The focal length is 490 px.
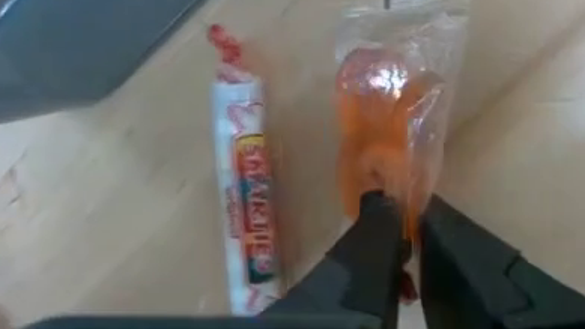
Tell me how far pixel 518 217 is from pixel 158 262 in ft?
0.316

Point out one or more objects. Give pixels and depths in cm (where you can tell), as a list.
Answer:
- clear-wrapped orange candy (390,101)
- red-and-white stick candy (247,208): 12.1 cm

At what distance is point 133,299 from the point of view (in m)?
0.149

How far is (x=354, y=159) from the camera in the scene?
110 mm

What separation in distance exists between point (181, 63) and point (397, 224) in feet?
0.243

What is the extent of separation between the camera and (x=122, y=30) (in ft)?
0.379

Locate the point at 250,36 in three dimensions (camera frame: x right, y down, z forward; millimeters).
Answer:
(-10, -32, 122)

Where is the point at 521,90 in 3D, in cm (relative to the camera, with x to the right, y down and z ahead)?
(5.0, -1.6, 10.1)

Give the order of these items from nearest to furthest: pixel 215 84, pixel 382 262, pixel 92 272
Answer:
pixel 382 262 < pixel 215 84 < pixel 92 272

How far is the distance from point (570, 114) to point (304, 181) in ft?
0.210

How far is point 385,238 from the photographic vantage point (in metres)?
0.081

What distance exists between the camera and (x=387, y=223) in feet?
0.289

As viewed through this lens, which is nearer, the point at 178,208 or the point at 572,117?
the point at 572,117

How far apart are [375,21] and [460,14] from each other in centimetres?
1.9

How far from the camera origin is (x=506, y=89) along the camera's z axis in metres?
0.102

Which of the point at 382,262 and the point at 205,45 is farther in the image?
the point at 205,45

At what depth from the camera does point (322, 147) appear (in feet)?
0.394

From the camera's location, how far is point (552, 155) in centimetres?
10.0
